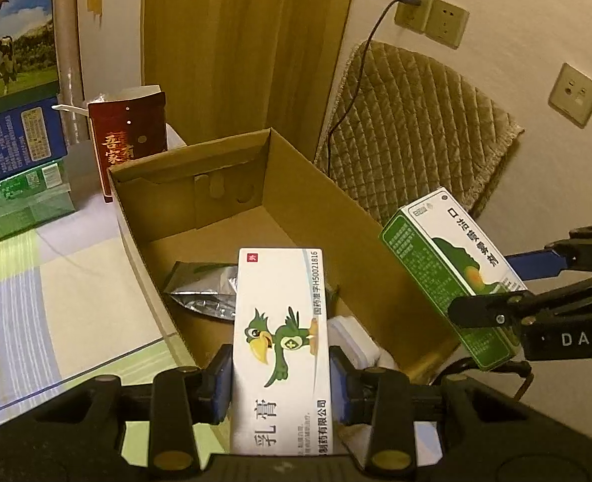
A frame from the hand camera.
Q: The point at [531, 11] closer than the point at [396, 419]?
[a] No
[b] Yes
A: a
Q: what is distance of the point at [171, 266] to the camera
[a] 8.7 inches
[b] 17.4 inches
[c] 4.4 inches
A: b
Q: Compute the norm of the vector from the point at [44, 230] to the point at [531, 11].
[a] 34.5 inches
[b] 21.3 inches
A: a
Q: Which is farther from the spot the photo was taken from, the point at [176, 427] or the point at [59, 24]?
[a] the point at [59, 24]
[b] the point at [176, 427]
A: a
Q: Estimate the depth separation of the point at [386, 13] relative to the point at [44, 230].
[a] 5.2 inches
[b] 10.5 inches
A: b
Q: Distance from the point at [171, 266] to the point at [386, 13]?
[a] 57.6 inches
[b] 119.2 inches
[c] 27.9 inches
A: c
